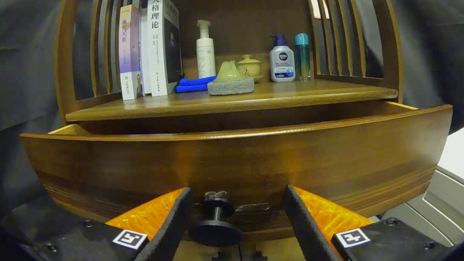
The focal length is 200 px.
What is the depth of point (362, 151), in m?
0.14
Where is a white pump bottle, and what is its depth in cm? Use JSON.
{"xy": [205, 52], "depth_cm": 44.5}
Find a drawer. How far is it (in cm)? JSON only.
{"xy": [355, 150], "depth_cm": 13.6}
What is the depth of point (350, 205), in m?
0.15
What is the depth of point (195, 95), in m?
0.32
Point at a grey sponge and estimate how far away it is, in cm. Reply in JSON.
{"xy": [238, 87], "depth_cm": 29.7}
